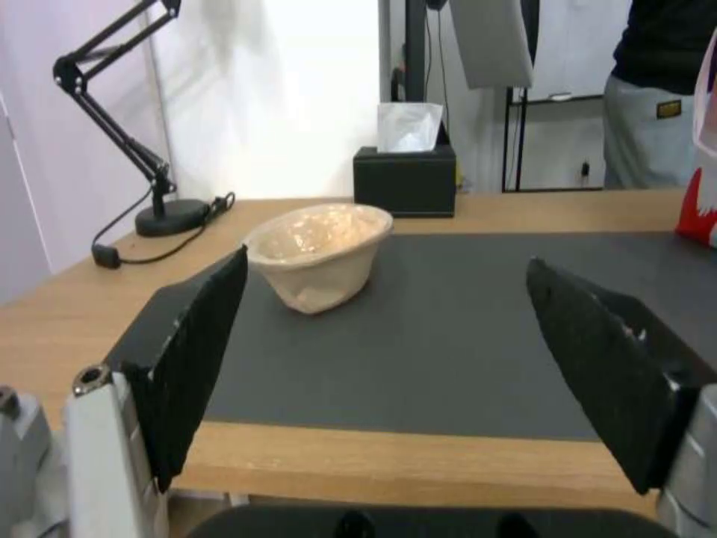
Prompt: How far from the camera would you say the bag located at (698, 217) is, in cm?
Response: Around 55.7 centimeters

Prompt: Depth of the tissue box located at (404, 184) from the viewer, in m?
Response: Around 0.718 meters

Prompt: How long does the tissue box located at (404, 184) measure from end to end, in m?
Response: Around 0.199 meters

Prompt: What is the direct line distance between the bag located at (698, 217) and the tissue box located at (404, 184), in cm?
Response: Around 46.9 centimeters

